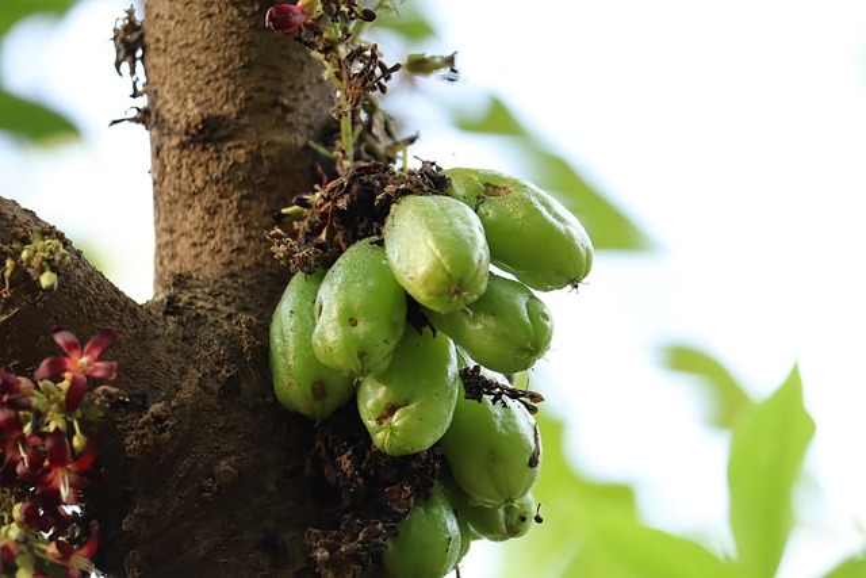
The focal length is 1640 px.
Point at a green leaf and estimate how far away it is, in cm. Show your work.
Location: (713, 381)
Edges: (674, 344), (743, 414)
Span in pixels = sqrt((743 - 674)**2 + (414 - 344)**2) = 98 px
True span ~ 4.5 cm
Distance from the camera = focal length * true span / span in pixels = 1640 * 4.5 / 98 = 75.3 cm
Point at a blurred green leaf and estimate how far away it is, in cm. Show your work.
Location: (558, 179)
Edges: (452, 111), (639, 249)
Span in pixels = sqrt((639 - 452)**2 + (249 - 111)**2) = 232 px
True span ~ 10.5 cm
Distance from the camera = focal length * true span / span in pixels = 1640 * 10.5 / 232 = 74.2 cm
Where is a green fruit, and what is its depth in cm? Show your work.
Location: (525, 229)
Edges: (455, 168), (582, 278)
Span in pixels = sqrt((582 - 455)**2 + (278 - 168)**2) = 168 px
True span ~ 5.2 cm
Distance from the camera = focal length * true span / span in pixels = 1640 * 5.2 / 168 = 50.8 cm
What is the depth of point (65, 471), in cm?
47.3
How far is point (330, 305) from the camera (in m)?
0.49
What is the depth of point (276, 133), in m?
0.57
